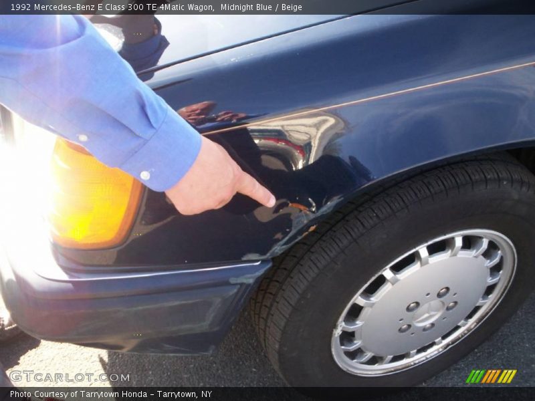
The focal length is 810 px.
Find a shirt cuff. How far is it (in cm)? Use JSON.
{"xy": [165, 154], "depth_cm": 113.7}
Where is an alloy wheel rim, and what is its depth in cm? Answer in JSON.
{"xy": [423, 303], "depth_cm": 145.4}
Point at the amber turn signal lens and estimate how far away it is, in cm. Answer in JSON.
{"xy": [89, 199], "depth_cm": 123.5}
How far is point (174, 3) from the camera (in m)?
1.36
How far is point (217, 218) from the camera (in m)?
1.25
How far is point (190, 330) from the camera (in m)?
1.32
